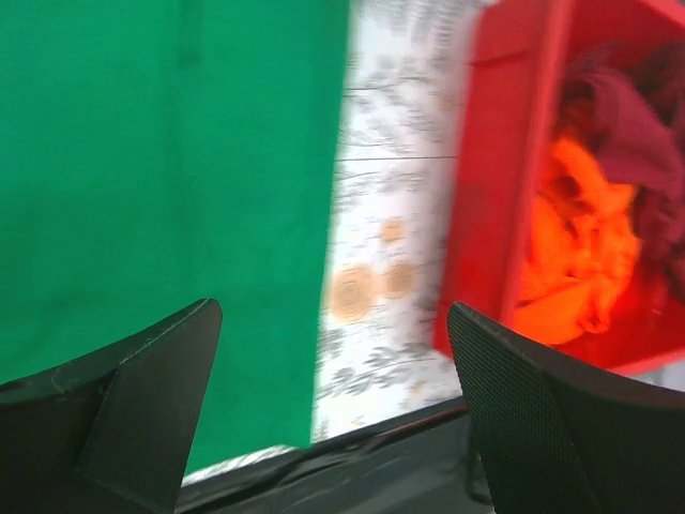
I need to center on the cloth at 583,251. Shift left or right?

right

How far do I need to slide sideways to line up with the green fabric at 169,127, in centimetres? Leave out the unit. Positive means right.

-8.3

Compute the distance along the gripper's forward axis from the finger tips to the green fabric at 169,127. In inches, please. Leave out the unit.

4.1

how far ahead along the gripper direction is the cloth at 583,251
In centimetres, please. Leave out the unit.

16.0

